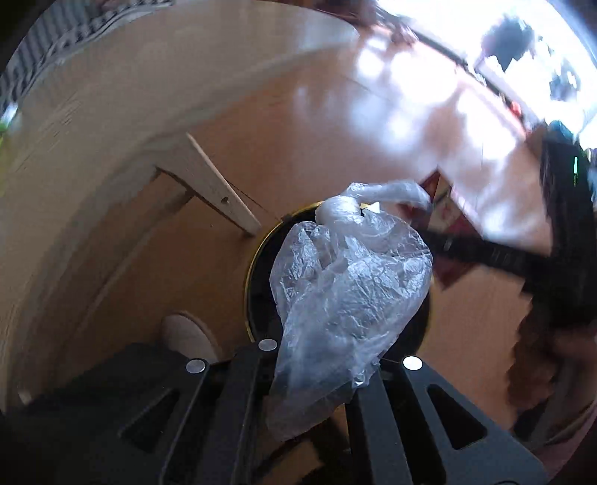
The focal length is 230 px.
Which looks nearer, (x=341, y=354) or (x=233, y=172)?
(x=341, y=354)

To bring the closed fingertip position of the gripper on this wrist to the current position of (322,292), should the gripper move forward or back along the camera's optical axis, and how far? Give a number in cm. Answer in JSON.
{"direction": "back", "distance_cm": 5.0}

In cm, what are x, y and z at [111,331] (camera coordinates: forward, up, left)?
(40.2, -22.5, 47.7)

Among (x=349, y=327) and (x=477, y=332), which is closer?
(x=349, y=327)

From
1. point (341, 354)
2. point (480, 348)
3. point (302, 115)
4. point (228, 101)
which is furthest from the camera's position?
point (302, 115)

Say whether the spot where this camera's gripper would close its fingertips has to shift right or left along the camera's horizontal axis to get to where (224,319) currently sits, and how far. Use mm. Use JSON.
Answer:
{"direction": "left", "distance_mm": 164}

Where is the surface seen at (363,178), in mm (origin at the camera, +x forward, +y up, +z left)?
(676, 198, -199)

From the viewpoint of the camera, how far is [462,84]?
1.387 metres

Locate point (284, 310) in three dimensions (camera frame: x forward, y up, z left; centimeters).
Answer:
(8.8, -2.7, 0.6)

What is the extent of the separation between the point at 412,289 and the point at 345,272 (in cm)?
2.8

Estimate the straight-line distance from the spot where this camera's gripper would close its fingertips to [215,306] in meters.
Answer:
0.405

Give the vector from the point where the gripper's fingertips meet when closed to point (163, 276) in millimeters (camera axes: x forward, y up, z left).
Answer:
(348, -47, 327)

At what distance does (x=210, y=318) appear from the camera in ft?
1.507

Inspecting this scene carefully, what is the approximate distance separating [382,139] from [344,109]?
0.202m

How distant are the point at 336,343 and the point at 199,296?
48.2cm

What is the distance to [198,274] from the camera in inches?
19.55

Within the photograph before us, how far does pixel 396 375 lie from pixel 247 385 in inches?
2.05

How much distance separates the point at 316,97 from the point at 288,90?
0.394 feet

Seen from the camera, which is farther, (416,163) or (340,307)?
(416,163)

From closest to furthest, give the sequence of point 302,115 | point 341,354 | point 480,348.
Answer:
1. point 341,354
2. point 480,348
3. point 302,115

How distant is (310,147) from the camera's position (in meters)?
0.693

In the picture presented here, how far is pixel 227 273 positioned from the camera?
50.7 cm

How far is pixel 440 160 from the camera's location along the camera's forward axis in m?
0.795

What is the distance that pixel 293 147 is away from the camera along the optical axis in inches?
26.85

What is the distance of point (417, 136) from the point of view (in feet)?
2.701

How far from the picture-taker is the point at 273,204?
0.597m

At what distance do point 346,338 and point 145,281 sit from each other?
558mm
